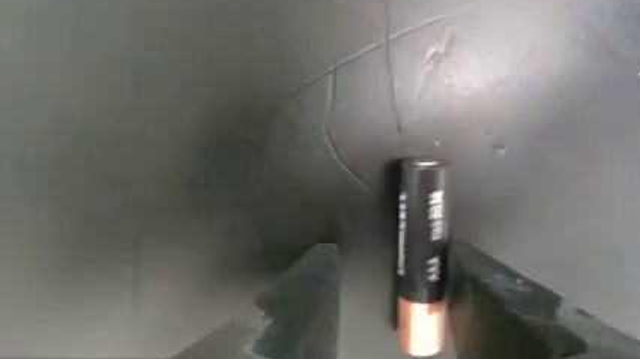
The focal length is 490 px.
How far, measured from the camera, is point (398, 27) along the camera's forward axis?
98mm

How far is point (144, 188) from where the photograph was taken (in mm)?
98

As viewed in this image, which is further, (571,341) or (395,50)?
(395,50)

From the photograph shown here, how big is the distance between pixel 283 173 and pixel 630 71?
80mm

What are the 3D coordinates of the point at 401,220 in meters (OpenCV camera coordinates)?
(0.017, 0.009, 0.102)

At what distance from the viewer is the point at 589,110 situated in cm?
10.6

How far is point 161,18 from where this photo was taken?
0.092 meters

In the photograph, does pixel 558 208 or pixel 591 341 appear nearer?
pixel 591 341

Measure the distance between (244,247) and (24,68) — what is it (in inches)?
2.09

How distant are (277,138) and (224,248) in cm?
2.5

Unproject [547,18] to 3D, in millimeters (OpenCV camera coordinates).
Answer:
(48, -34, 101)

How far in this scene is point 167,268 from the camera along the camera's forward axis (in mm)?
101

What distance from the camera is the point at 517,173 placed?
0.349ft

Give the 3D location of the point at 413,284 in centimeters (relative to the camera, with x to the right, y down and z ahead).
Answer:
(2.0, 2.2, 10.2)

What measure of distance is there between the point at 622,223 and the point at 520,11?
5.6 centimetres

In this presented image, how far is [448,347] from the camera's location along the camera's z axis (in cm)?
11.2

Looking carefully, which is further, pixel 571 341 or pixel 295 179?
pixel 295 179

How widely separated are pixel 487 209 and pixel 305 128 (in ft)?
0.146

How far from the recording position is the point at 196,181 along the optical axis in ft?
0.324

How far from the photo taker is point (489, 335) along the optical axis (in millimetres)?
78

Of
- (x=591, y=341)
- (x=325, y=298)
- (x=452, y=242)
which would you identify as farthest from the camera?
(x=452, y=242)

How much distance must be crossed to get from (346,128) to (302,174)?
1.3 centimetres

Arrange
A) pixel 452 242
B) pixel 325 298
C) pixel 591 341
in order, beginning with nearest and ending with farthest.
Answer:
pixel 591 341
pixel 325 298
pixel 452 242
